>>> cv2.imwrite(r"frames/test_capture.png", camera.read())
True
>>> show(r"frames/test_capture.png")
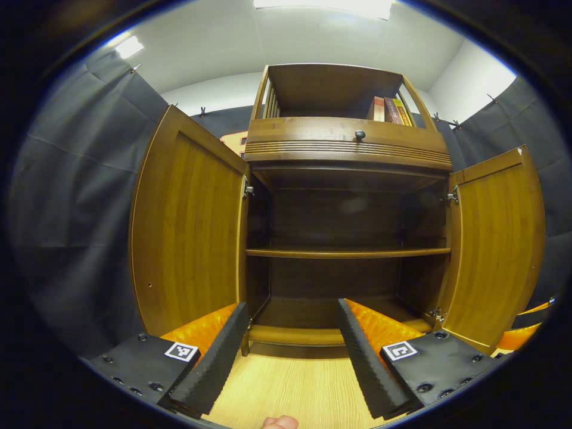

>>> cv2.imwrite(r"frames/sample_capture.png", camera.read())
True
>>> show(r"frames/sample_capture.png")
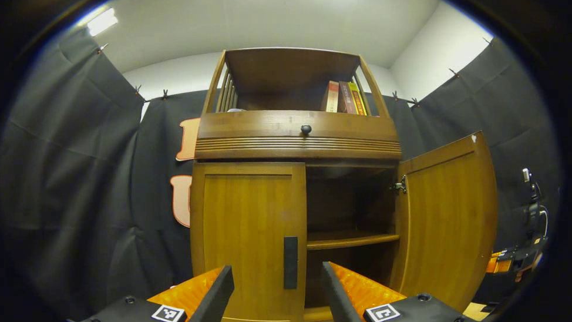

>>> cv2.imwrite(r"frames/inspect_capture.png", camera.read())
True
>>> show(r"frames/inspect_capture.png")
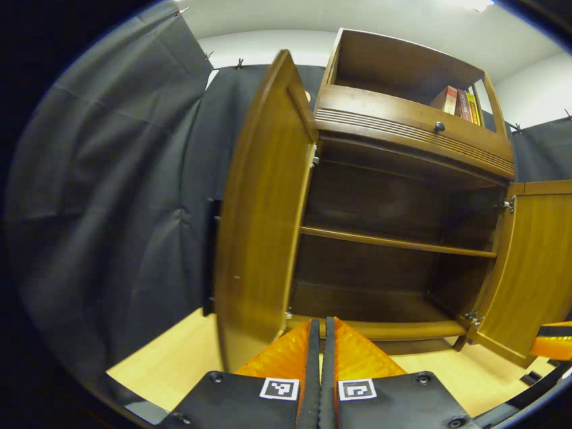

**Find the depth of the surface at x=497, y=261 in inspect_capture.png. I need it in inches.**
The camera is 14.0 inches from the surface at x=497, y=261 in inspect_capture.png.

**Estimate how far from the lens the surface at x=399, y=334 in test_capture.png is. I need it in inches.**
It's 3.2 inches away.

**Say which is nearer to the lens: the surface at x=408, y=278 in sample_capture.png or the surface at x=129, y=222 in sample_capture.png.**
The surface at x=408, y=278 in sample_capture.png is in front.

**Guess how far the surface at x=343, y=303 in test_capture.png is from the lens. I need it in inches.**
It's about 5.6 inches away.

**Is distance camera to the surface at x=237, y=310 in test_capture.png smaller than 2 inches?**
No.

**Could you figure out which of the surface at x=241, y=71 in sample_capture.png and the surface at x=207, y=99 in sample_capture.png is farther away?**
The surface at x=241, y=71 in sample_capture.png sits farther back.

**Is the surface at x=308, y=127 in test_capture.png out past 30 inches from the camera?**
No.

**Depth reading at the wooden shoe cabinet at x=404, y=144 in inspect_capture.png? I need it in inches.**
Close to 15.6 inches.

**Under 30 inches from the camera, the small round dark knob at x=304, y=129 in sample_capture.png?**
Yes.

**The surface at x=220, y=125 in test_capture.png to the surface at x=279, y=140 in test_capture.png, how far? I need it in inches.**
Roughly 36.4 inches in a straight line.

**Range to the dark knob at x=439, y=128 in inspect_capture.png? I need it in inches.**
Roughly 14.5 inches.

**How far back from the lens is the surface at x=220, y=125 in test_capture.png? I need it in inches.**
It's roughly 43.1 inches from the lens.

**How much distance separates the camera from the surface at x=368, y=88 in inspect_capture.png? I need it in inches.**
Depth: 28.6 inches.

